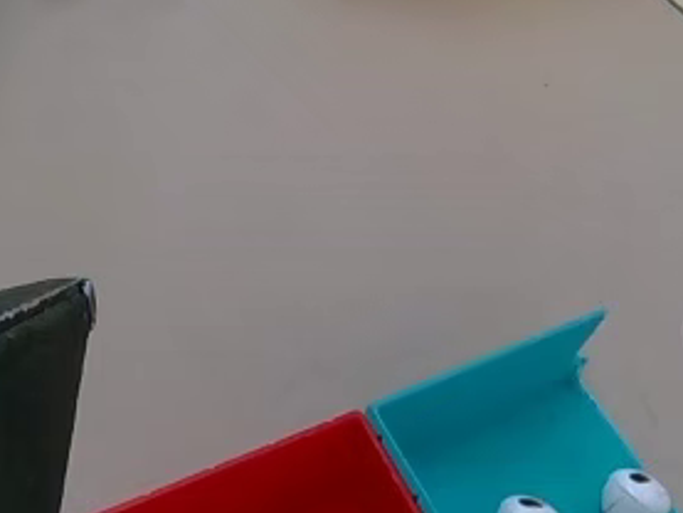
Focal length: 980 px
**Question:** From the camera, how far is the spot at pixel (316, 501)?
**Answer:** 22.0 cm

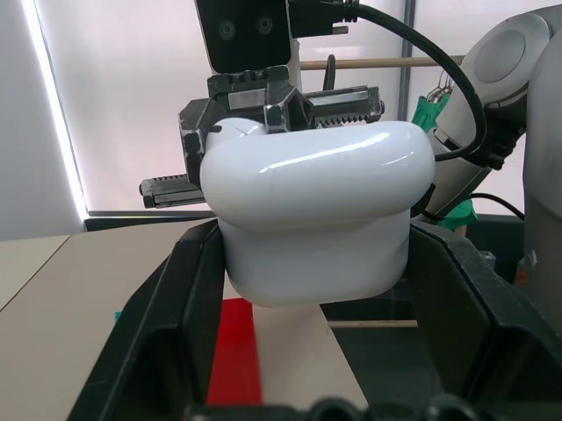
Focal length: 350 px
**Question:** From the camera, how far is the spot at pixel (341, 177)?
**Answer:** 7.1 cm

